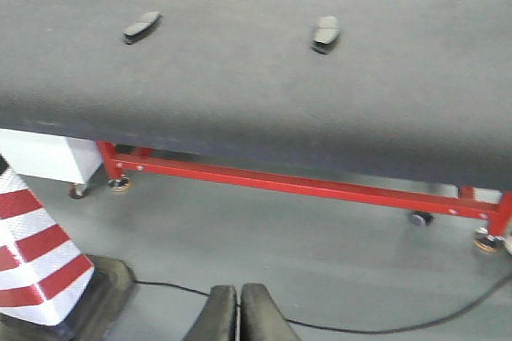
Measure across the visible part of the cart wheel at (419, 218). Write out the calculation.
Actual size ≈ 7.8 cm
Edges: (409, 218), (433, 218)
Apparent size = 433 - 409 = 24 px
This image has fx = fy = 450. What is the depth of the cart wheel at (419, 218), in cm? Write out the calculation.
Depth = focal length · actual size / apparent size = 450 · 7.8 / 24 = 146.2 cm
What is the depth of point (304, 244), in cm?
148.5
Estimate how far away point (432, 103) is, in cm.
55.9
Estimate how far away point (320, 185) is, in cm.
138.8
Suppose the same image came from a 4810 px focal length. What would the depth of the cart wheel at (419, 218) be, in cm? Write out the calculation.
Depth = focal length · actual size / apparent size = 4810 · 7.8 / 24 = 1563.2 cm
